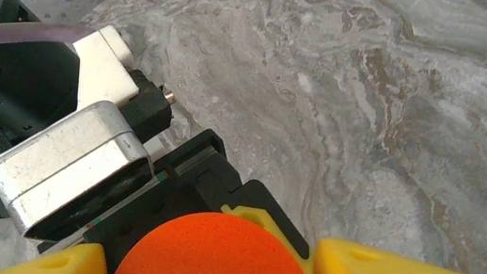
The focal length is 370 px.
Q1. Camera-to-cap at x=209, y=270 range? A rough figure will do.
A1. 0.08 m

